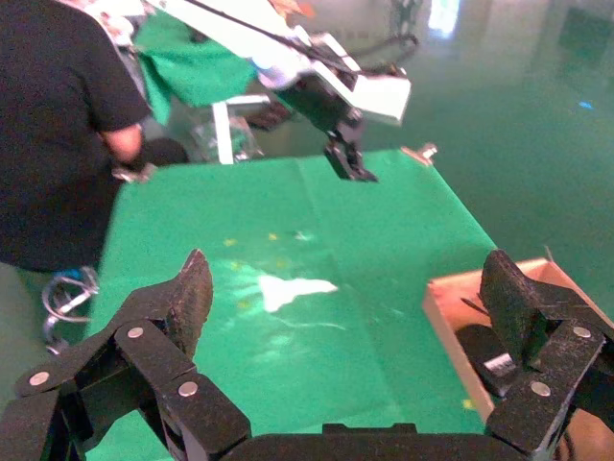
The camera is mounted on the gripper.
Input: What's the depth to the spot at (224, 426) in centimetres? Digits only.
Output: 7.3
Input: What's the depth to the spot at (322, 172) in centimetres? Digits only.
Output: 79.6
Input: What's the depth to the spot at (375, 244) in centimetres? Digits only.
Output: 64.3
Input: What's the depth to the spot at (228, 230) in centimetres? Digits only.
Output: 66.5
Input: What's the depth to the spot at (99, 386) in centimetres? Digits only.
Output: 9.2
